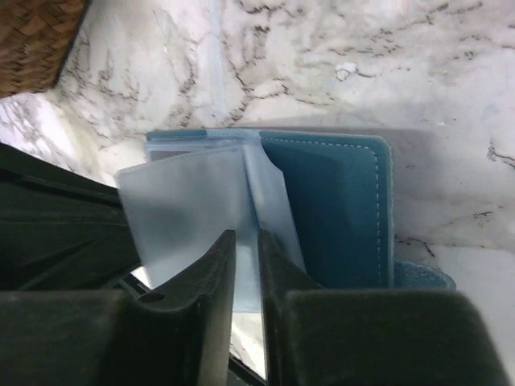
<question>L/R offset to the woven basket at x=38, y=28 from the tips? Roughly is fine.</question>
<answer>12cm to the left</answer>
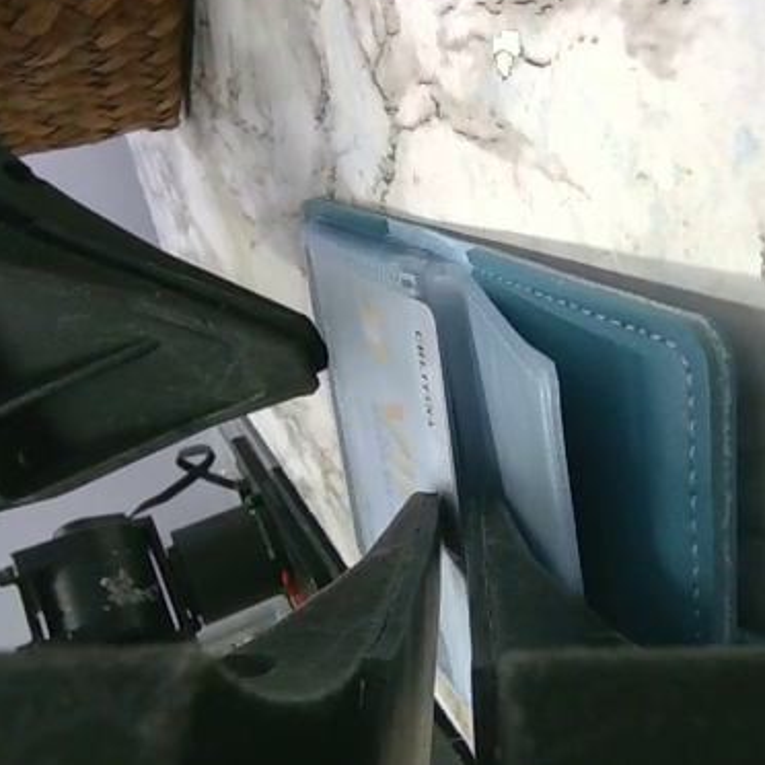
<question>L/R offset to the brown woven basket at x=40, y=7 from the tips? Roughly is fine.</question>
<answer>12cm to the left</answer>
